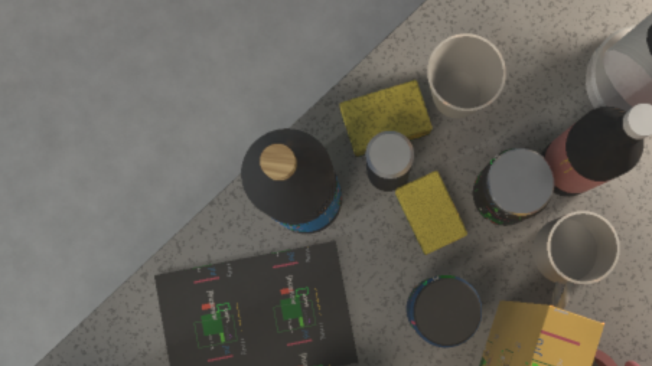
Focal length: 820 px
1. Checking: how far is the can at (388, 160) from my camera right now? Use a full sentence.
The camera is separated from the can at (388, 160) by 90.3 centimeters.
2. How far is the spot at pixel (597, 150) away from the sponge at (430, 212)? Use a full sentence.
As the crow flies, the spot at pixel (597, 150) to the sponge at (430, 212) is 24.5 centimeters.
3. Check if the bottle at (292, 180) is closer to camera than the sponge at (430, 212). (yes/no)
yes
